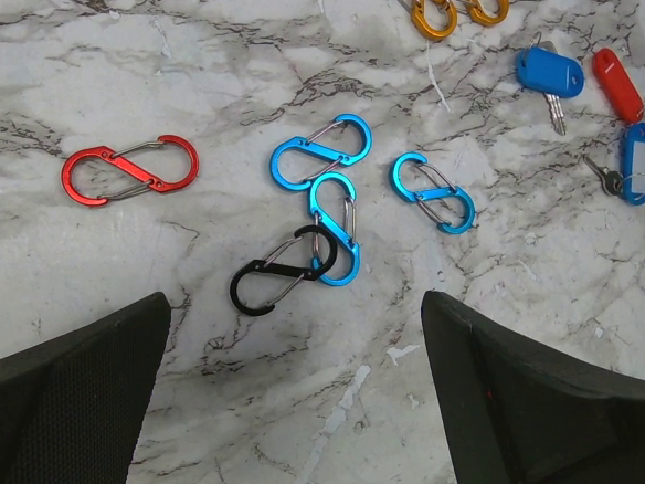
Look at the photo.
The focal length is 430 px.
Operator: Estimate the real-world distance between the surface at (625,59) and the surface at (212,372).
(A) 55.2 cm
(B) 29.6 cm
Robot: B
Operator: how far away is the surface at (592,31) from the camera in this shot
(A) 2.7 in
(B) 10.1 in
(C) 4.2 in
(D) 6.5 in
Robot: B
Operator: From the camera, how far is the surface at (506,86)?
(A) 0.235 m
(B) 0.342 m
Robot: A
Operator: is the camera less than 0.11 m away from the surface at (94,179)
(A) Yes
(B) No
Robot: B
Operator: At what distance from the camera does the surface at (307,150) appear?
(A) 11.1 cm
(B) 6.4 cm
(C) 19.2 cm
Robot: C
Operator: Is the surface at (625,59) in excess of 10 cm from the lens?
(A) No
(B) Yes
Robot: B
